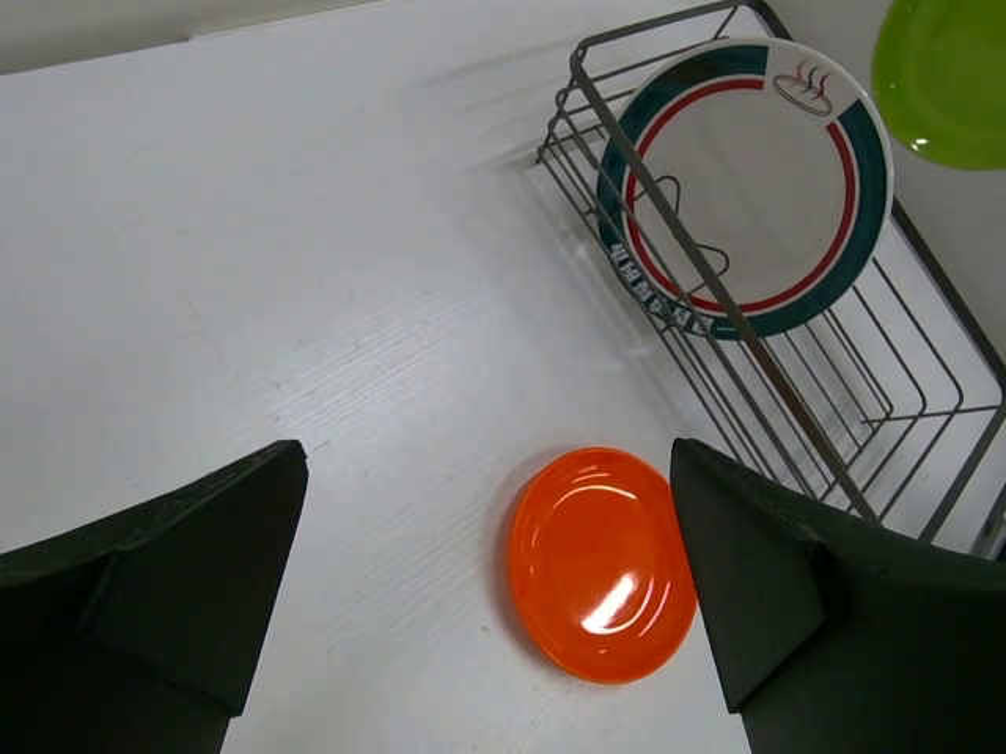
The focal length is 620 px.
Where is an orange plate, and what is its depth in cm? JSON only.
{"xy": [602, 588], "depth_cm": 41.0}
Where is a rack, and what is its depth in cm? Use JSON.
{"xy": [871, 401], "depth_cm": 58.8}
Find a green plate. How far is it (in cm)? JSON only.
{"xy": [940, 47], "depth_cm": 39.8}
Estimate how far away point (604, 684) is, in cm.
39.6
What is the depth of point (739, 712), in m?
0.108
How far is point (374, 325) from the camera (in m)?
0.398
